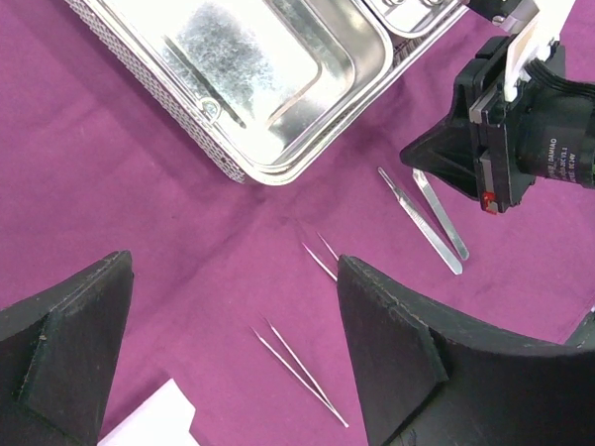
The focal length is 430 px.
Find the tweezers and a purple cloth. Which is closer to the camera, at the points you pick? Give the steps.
Tweezers: pixel (405, 201), depth ≈ 38.3 cm
Purple cloth: pixel (11, 167), depth ≈ 31.0 cm
Comparison: 31.0 < 38.3
Closer to the camera: purple cloth
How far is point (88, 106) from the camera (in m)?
0.33
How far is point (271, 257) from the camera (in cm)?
34.9
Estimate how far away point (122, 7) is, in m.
0.33
